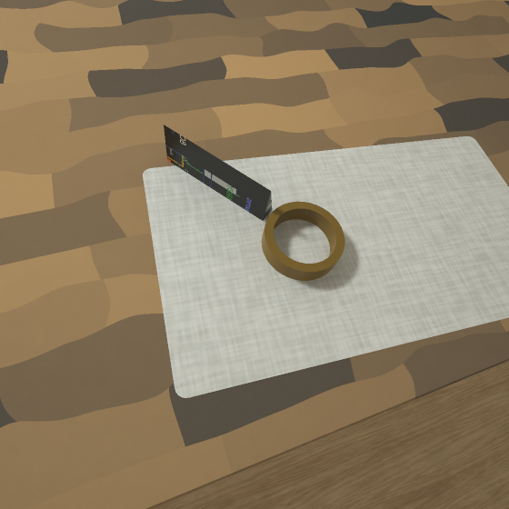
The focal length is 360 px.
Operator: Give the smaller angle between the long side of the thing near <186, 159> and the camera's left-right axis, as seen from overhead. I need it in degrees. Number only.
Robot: 34
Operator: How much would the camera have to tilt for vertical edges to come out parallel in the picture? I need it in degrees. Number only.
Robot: 61
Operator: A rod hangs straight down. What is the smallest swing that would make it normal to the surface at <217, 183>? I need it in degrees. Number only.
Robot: 90
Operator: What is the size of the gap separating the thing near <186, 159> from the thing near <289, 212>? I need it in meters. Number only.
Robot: 0.008
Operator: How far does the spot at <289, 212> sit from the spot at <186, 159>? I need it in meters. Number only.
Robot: 0.145
